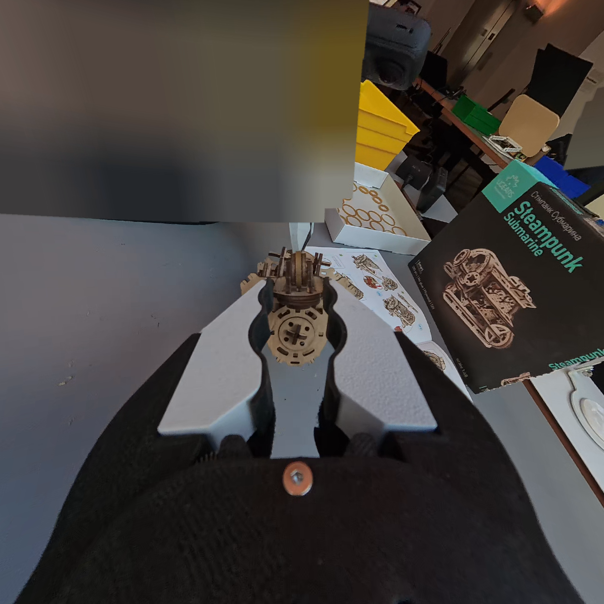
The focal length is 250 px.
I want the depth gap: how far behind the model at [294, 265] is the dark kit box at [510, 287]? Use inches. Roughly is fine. 5
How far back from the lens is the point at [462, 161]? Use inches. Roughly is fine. 111
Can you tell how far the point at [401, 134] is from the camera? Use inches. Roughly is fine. 19
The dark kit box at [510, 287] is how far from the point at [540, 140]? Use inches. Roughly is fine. 79
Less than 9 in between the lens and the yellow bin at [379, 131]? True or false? False.
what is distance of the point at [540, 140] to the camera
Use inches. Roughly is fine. 60
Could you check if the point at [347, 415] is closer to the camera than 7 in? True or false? True.
